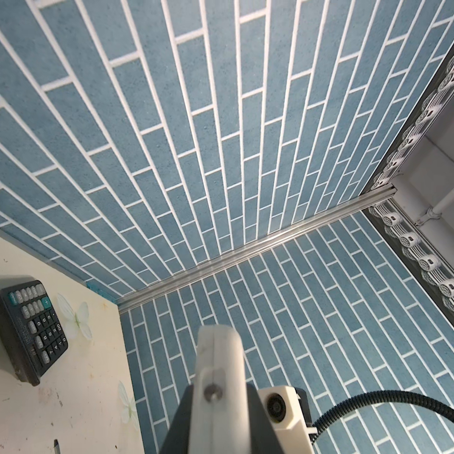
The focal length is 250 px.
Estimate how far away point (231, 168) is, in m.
0.51
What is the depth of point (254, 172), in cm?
54.7
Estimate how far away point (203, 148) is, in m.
0.45
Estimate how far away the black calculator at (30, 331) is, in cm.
32.7
